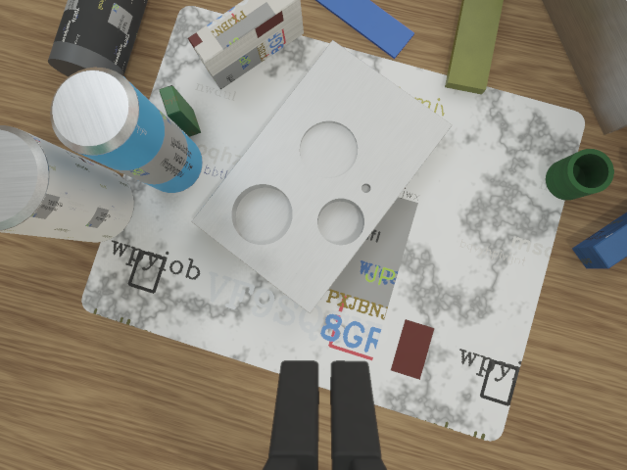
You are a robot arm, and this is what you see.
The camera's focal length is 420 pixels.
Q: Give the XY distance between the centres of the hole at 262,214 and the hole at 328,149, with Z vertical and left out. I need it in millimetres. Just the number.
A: 77
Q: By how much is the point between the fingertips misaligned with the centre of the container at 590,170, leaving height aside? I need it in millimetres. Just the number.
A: 232
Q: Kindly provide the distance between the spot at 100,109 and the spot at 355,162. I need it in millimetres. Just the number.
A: 188
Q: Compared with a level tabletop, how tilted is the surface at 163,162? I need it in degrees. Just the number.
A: 90
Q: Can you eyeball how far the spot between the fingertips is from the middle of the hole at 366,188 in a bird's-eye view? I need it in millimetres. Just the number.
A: 100
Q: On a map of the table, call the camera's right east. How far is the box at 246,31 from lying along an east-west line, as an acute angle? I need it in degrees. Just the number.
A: 35
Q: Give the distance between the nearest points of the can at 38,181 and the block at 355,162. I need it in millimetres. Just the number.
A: 60
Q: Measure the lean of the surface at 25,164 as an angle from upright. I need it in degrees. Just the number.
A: 90
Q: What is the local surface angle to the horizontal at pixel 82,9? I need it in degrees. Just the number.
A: 2
